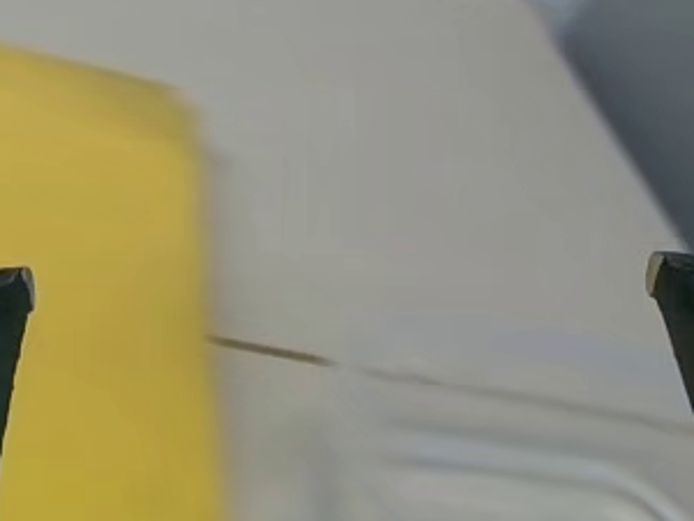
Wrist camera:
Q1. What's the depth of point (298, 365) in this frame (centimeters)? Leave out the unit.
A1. 29.4

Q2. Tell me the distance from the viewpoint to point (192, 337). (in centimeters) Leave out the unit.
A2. 27.5

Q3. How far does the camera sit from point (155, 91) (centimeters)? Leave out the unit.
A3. 37.4

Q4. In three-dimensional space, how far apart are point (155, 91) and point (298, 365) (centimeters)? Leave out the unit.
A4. 14.7

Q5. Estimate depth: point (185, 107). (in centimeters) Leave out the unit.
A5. 37.4

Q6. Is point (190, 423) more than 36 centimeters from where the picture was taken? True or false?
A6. False

